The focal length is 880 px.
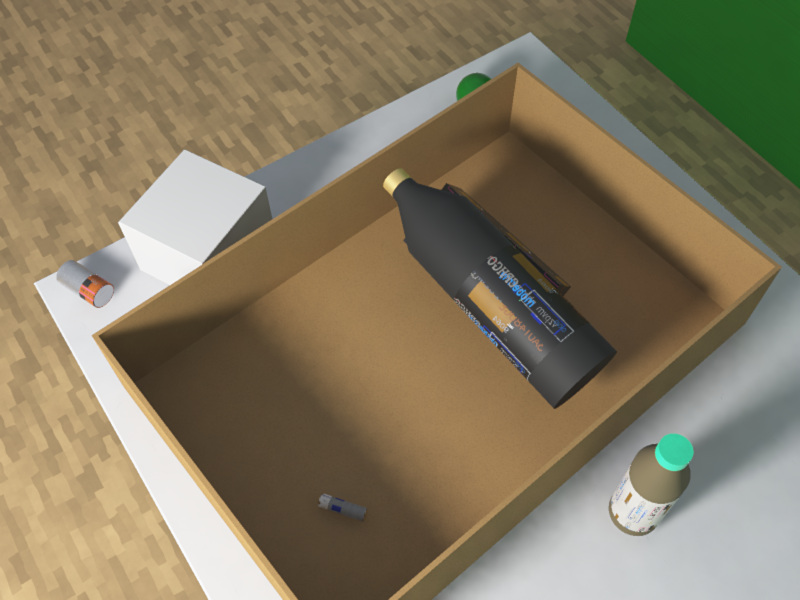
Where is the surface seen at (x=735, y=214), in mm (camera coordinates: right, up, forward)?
(719, 183, 1893)

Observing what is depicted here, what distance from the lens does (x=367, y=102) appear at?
207.4 cm

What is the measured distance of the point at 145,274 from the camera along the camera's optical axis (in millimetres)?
1078

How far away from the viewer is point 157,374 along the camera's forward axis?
1003 mm

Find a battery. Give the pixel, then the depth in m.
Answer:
(342, 507), 0.905 m

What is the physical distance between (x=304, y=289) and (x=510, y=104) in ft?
1.188

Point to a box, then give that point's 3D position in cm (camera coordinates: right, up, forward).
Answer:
(192,216), at (-23.5, 9.5, 100.0)

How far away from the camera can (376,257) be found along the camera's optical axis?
108.4cm

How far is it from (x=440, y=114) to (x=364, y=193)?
130mm

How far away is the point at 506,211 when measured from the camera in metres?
1.120

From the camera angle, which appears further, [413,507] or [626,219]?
[626,219]

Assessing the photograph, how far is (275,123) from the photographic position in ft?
6.697

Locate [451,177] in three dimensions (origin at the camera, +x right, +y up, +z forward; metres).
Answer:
(0.067, 0.159, 1.150)

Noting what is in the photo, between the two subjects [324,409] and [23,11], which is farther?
[23,11]

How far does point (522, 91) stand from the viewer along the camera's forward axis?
1113mm

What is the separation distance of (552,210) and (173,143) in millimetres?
1165

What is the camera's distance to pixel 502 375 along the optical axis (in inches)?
39.30

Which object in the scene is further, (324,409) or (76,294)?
(76,294)

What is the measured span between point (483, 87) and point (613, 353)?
1.233 ft
